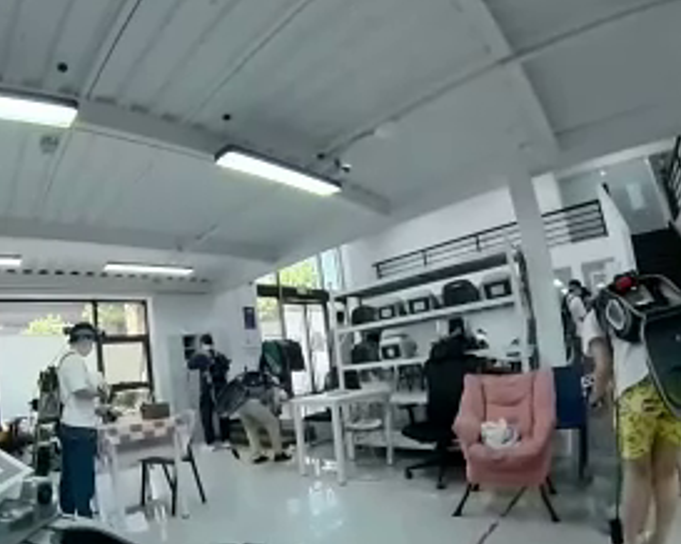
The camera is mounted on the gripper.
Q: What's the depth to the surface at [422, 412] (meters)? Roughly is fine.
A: About 3.44 meters.
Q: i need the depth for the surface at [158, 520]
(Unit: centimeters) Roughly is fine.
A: About 217 centimeters.
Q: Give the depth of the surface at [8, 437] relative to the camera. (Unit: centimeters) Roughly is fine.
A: About 315 centimeters.
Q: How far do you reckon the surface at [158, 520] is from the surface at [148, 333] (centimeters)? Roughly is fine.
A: About 277 centimeters.
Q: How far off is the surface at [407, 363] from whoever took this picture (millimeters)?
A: About 3668 millimeters.
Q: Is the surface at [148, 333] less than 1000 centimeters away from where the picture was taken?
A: Yes.
